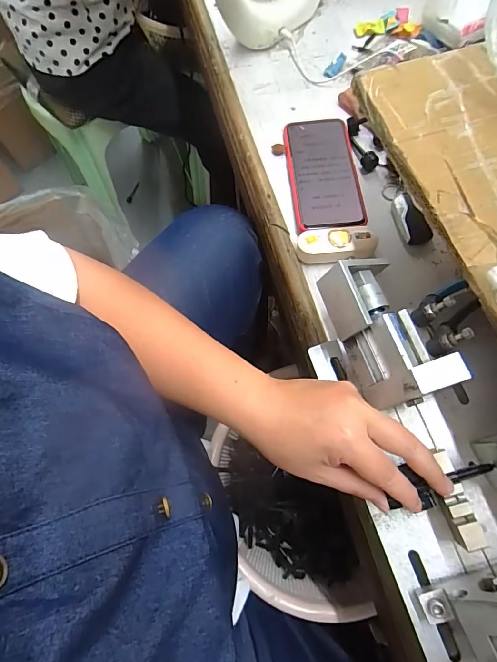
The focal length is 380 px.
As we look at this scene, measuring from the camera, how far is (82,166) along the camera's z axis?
37.67 inches

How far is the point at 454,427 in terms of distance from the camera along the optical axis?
0.322 m

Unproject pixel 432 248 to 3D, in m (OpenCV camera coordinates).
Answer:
(0.206, -0.092, 0.422)

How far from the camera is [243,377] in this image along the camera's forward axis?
12.10 inches

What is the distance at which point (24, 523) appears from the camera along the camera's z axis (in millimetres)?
176

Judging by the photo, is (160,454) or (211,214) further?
(211,214)

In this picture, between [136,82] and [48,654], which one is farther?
[136,82]

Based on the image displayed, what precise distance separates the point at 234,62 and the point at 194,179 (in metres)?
0.639

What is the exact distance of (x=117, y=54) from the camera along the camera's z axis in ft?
2.449

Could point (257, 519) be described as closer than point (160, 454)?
No

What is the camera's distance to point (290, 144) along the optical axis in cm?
46.6

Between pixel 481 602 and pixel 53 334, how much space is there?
329 millimetres

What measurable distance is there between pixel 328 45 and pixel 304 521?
0.659 m

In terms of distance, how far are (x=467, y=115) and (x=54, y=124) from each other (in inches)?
36.01

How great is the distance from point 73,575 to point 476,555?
0.293 m

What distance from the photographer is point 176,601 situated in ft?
0.640

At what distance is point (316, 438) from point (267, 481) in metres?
0.286

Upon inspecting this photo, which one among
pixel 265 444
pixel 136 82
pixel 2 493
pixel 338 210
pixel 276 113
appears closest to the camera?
pixel 2 493

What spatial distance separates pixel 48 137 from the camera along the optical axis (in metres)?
1.288

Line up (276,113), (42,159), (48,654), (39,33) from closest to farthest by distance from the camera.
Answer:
(48,654) < (276,113) < (39,33) < (42,159)

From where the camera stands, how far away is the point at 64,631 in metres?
0.153

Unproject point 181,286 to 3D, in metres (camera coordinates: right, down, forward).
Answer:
(-0.077, -0.051, 0.432)

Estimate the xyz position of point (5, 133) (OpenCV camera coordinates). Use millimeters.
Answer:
(-800, -649, 1243)
